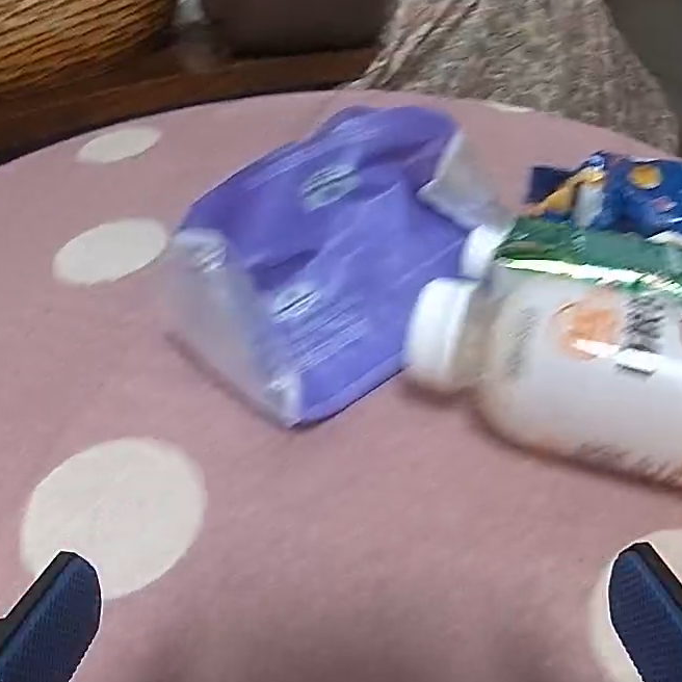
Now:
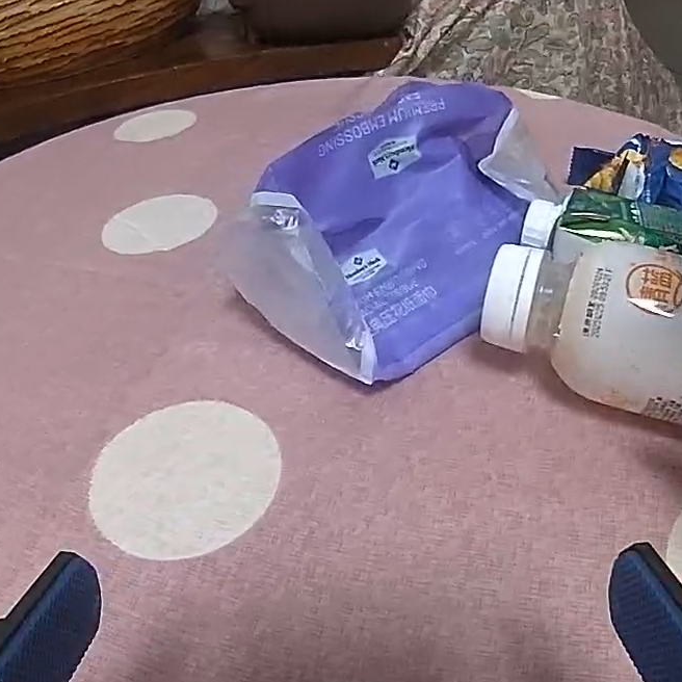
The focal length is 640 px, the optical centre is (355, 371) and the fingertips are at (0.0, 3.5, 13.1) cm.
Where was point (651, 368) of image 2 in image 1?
[582, 412]
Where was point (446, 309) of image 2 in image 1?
[381, 343]
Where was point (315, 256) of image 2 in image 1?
[238, 295]
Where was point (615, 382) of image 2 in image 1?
[546, 425]
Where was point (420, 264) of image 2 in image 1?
[357, 296]
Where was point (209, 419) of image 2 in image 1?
[141, 458]
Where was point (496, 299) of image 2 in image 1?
[421, 338]
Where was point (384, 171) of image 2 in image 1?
[319, 201]
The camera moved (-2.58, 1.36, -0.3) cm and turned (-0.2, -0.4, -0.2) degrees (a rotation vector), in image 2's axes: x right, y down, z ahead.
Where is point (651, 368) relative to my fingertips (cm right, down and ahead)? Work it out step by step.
In image 1: (582, 412)
Lens distortion: too large to triangulate
Depth by eye ~ 19.5 cm
Right of the camera ~ 9.8 cm
Down from the camera ~ -0.1 cm
From the fingertips = (right, down, depth) - fingertips = (9.8, -0.1, 19.5) - (0.0, 3.5, 13.1) = (9.8, -3.6, 6.4) cm
Is that point where the fingertips would close? no
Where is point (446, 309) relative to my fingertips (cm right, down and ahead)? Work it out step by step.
In image 1: (381, 343)
Lens distortion: small
Without the rotation = (381, 343) rotated by (0.2, 0.4, 0.2) degrees = (386, 341)
Disparity in x = 386 - 446 = -60 px
Pixels from centre = 386 - 355 = 31 px
Depth = (focal length * move right - pixels from centre * move ahead) / disparity = (640 * (-2.58) - 31 * (-0.3)) / (-60) = (-1651.2 - (-9.3)) / (-60) = -1641.9 / (-60) = 27.4 cm
Right of the camera = (x - centre x) * depth / focal length = (446 - 355) * 27.4 / 640 = 3.9 cm
Down from the camera = (y - centre y) * depth / focal length = (309 - 371) * 27.4 / 640 = -2.7 cm
From the fingertips = (right, down, depth) - fingertips = (3.9, -2.7, 27.4) - (0.0, 3.5, 13.1) = (3.9, -6.2, 14.3) cm
Is that point where the fingertips would close? no
